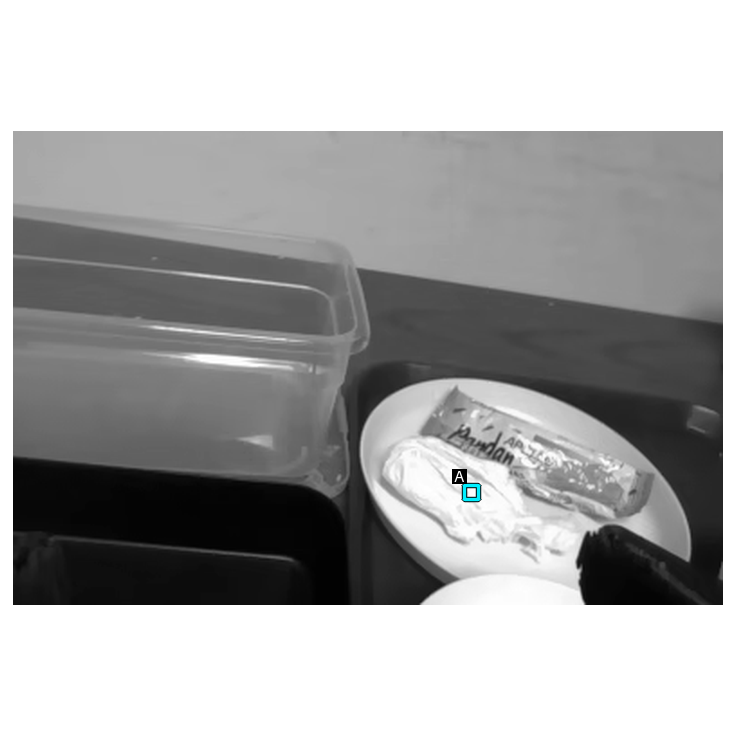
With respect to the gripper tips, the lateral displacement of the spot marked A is 8.0 centimeters to the right.
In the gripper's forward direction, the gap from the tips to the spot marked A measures 17.4 centimeters.
